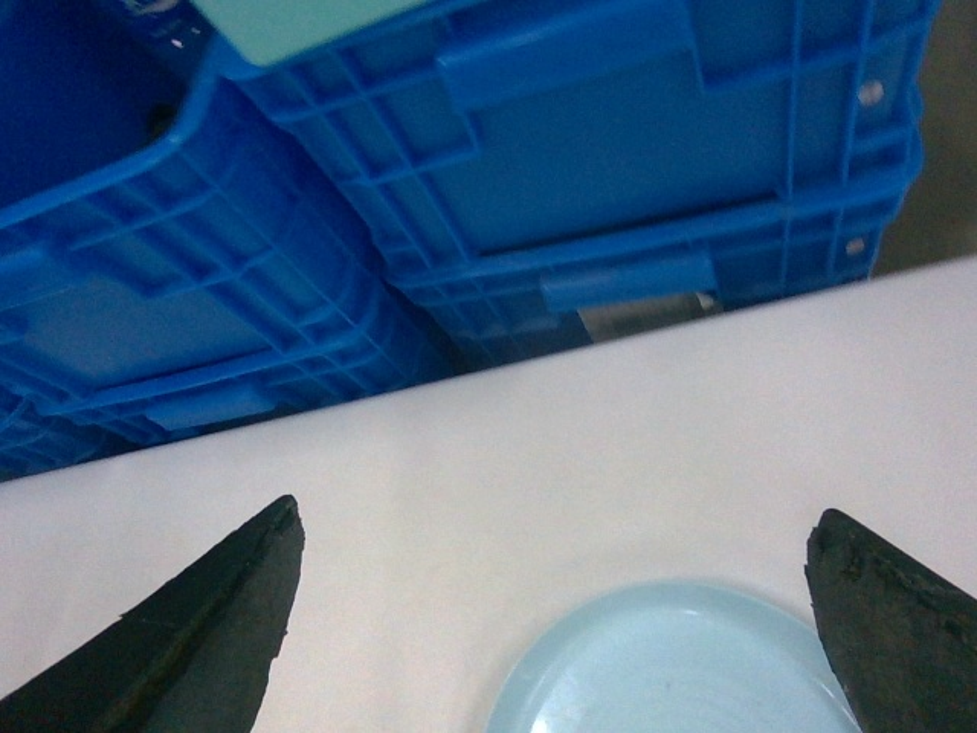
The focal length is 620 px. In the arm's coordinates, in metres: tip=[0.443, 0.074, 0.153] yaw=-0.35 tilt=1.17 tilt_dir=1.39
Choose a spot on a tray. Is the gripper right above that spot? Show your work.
Tray: at (670, 672)
Going straight down, the gripper lands at: (698, 706)
Offset right in the picture: about -0.009 m
Offset up in the picture: about 0.014 m
Picture right, in the arm's axes = (cos(yaw), sin(yaw)) = (cos(-0.35), sin(-0.35)) = (0.939, -0.343)
Picture up, in the arm's axes = (-sin(yaw), cos(yaw)) = (0.343, 0.939)
Move = offset right * picture right + offset up * picture up = -0.009 * (0.939, -0.343) + 0.014 * (0.343, 0.939) = (-0.004, 0.016) m
Target = tip + move = (0.443, 0.074) + (-0.004, 0.016) = (0.439, 0.090) m
Length of the move = sqrt((-0.004)^2 + 0.016^2) = 0.016 m
Lined up (within 0.02 m)? 0.016 < 0.02, so yes
